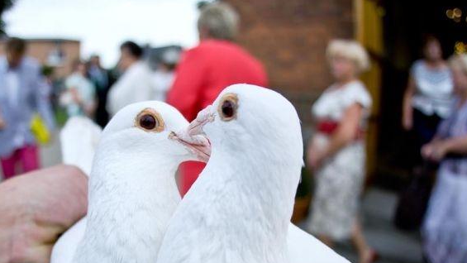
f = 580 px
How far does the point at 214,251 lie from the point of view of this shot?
The point at 214,251 appears at a camera distance of 1810 millimeters.
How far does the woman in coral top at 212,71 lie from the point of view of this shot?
The woman in coral top at 212,71 appears at a camera distance of 2570 millimeters.
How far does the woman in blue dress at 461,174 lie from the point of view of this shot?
The woman in blue dress at 461,174 appears at a camera distance of 3854 millimeters.
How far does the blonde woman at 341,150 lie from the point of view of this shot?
The blonde woman at 341,150 appears at a camera distance of 4248 millimeters.
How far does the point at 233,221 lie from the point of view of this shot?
The point at 233,221 appears at a camera distance of 1791 millimeters.
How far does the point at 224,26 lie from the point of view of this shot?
The point at 224,26 appears at a camera distance of 3716 millimeters.
